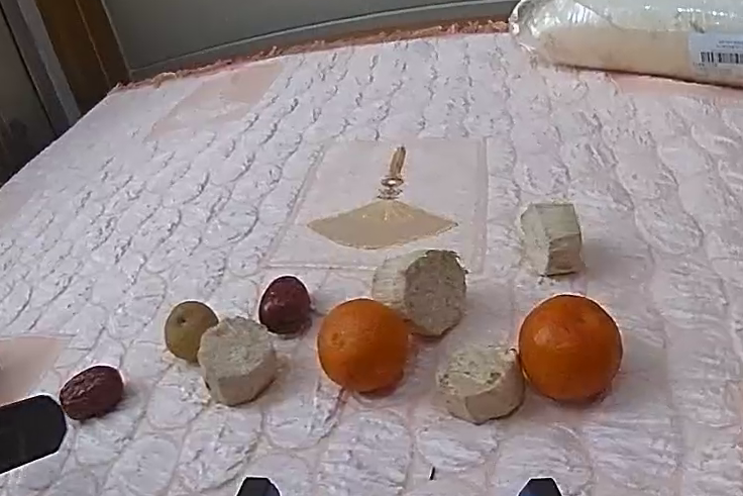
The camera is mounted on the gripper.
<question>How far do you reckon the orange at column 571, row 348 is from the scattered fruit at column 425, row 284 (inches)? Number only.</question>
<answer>2.4</answer>
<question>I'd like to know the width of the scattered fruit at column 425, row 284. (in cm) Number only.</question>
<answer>3.5</answer>
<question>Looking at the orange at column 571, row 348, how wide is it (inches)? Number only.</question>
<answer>1.3</answer>
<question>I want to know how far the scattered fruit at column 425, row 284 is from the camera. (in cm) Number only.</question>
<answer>22.5</answer>
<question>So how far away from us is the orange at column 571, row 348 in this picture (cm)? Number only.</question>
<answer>18.6</answer>
